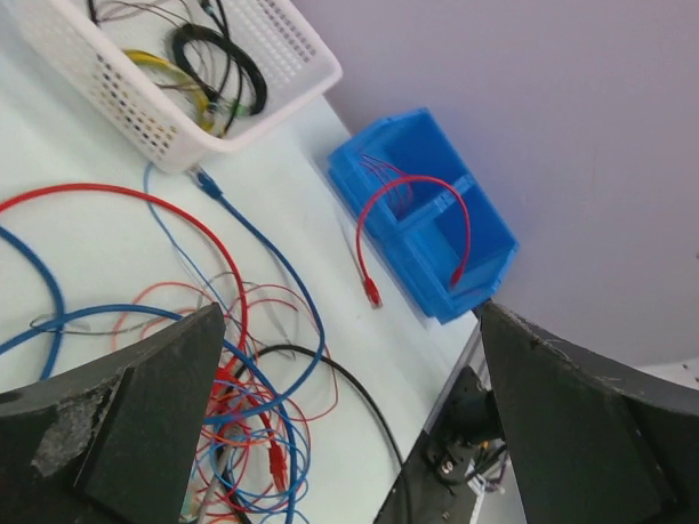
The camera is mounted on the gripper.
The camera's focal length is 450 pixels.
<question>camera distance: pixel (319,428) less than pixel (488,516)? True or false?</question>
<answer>True</answer>
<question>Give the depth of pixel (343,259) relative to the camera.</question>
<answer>Approximately 61.8 centimetres</answer>
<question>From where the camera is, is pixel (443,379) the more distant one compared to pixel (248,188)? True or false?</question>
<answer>True</answer>
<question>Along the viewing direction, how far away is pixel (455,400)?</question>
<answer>Approximately 62.7 centimetres</answer>
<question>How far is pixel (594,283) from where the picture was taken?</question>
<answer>Approximately 77.0 centimetres</answer>
